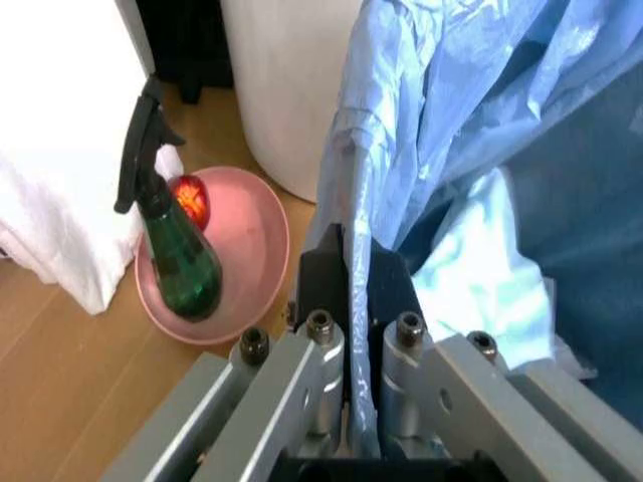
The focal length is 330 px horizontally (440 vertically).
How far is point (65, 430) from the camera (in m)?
0.412
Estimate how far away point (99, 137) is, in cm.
39.9
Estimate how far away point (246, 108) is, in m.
0.512
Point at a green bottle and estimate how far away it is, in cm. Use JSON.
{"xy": [186, 263], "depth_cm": 39.9}
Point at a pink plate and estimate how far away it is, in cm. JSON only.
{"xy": [246, 230], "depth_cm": 52.8}
